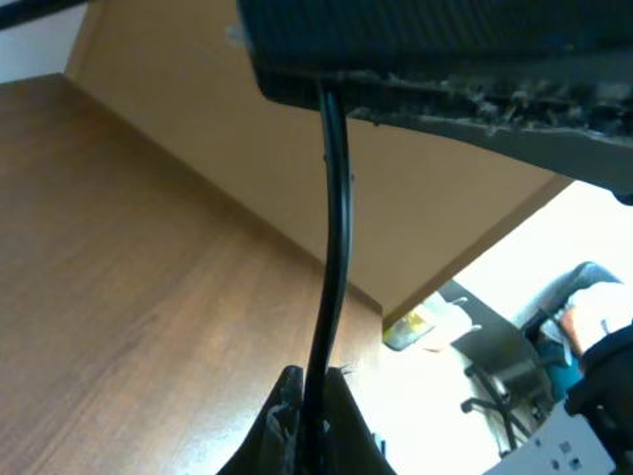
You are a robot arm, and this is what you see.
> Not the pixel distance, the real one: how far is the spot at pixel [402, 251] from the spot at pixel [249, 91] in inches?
16.9
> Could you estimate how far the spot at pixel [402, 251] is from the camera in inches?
34.7
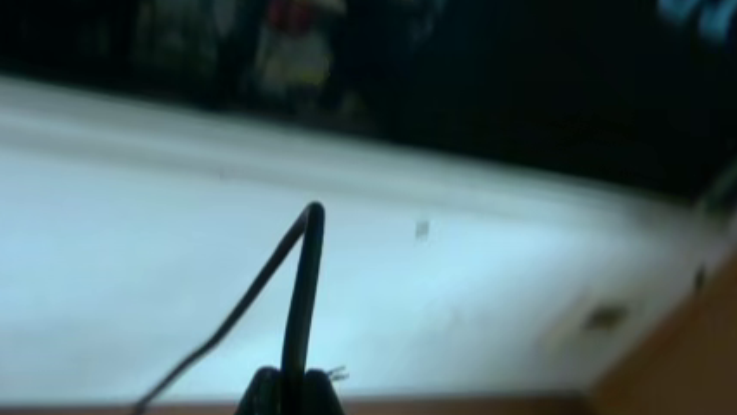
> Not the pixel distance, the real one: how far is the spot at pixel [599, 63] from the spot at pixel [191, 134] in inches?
17.3
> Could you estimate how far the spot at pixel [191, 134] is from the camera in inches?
18.8
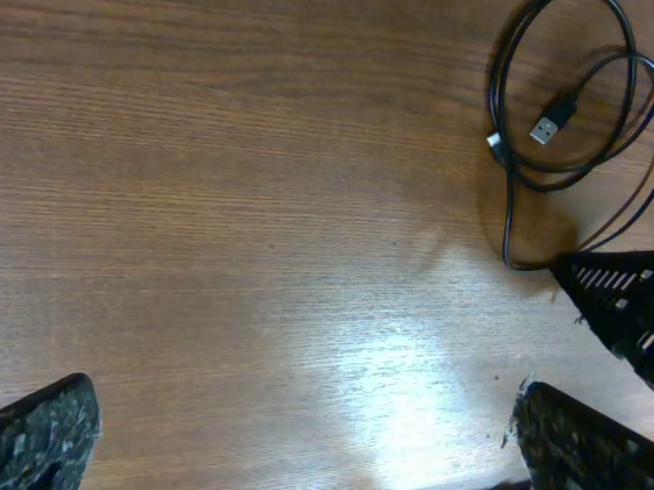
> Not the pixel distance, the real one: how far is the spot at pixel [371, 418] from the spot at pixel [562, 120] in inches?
9.5
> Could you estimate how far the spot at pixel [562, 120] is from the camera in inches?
11.2
